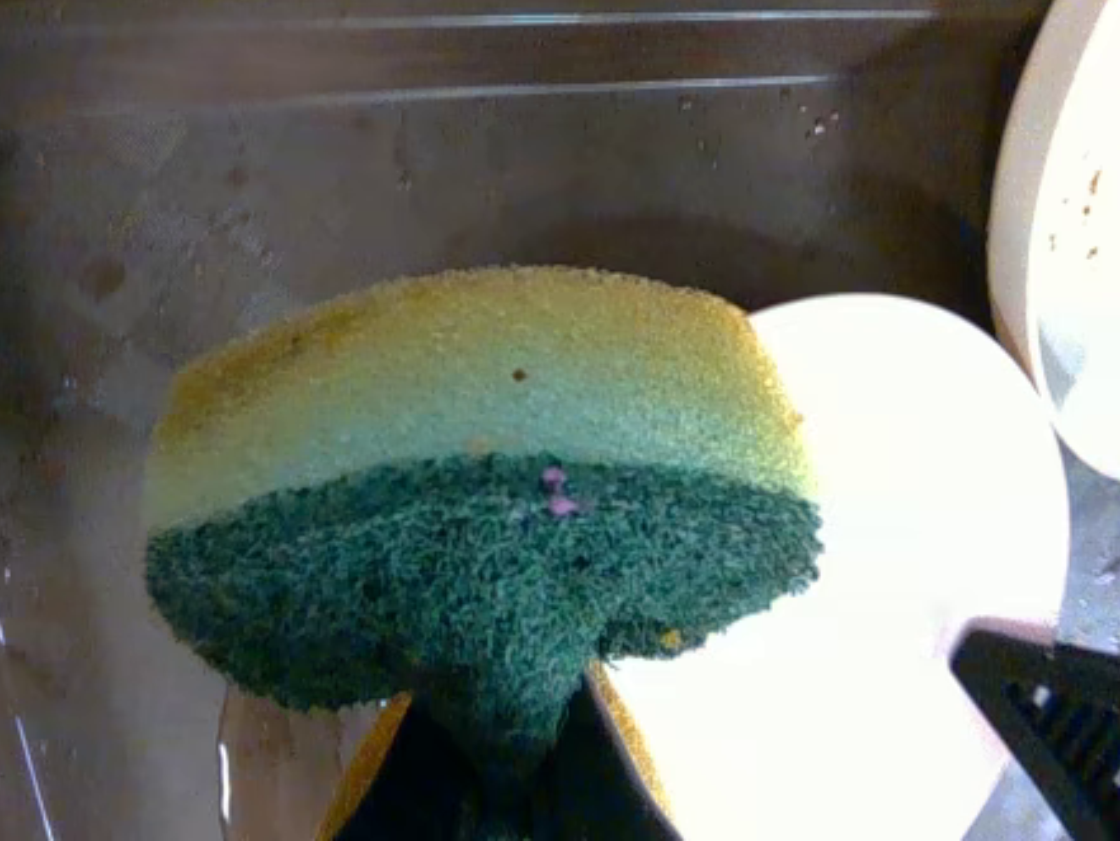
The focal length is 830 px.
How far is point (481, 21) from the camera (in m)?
0.156
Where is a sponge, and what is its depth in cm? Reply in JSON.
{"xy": [476, 473], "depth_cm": 6.1}
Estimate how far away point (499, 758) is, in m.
0.068
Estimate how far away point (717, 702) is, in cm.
21.3
